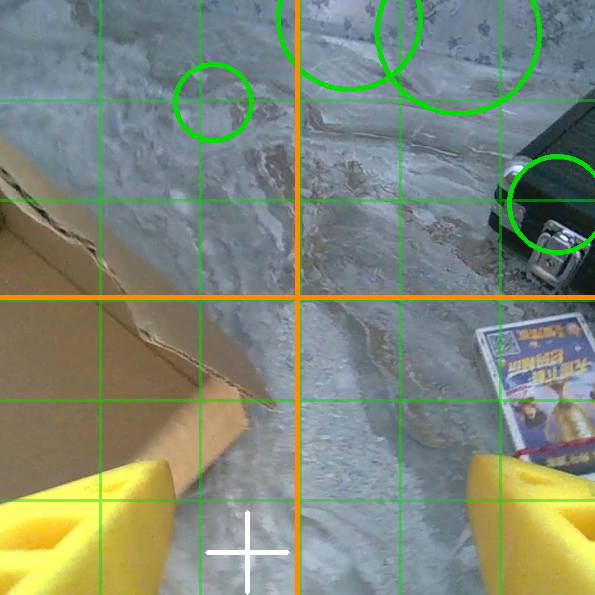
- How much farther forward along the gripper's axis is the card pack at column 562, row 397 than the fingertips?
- 127 millimetres
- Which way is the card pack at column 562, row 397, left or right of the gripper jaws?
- Right
